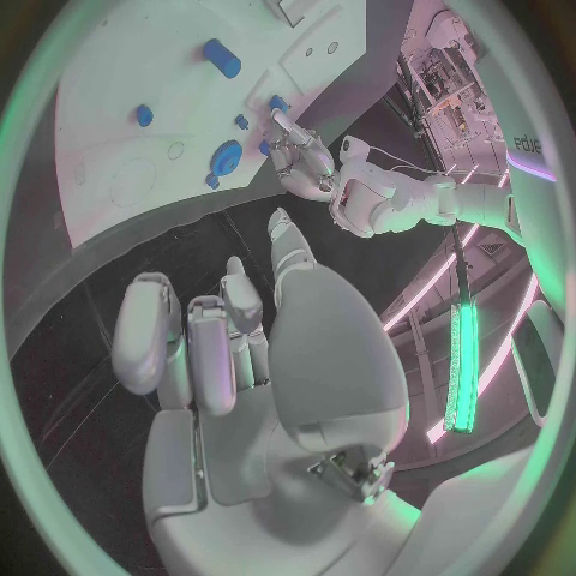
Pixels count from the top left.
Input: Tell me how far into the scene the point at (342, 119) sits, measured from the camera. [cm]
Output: 42.1 centimetres
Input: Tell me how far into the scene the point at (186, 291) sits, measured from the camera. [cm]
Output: 73.1 centimetres
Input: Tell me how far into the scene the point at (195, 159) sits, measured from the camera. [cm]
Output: 19.4 centimetres
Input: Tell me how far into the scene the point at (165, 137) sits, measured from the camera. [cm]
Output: 12.5 centimetres
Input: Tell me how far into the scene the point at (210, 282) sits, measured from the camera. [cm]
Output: 78.1 centimetres
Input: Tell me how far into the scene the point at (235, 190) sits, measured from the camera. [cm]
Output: 38.9 centimetres
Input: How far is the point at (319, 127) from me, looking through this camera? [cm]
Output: 39.2 centimetres
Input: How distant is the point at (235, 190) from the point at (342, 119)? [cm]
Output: 42.1 centimetres
